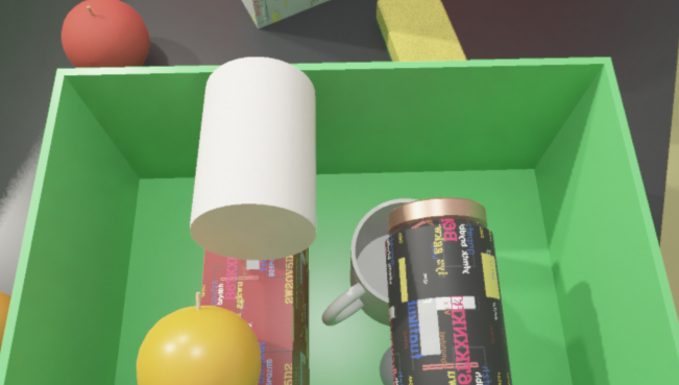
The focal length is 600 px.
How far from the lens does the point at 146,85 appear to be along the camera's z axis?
42.2 centimetres

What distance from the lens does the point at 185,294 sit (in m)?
0.518

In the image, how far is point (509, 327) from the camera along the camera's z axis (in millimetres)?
505

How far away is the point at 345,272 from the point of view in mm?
525

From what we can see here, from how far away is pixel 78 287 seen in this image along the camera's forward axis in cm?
42.5

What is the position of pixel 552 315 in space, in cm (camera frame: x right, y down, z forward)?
(18.1, 10.4, 50.9)

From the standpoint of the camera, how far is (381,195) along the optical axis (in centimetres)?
55.4

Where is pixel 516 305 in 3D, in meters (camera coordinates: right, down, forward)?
(0.152, 0.096, 0.513)

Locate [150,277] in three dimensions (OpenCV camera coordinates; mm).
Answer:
(-163, 73, 524)

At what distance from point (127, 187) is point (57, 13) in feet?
0.813

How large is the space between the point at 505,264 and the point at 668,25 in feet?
1.099

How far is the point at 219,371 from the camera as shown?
13.09 inches

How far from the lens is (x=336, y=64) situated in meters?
0.412

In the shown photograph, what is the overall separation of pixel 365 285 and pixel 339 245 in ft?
0.318

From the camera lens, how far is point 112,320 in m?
0.486

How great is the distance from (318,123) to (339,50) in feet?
0.572

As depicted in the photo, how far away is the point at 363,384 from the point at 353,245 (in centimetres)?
12.0
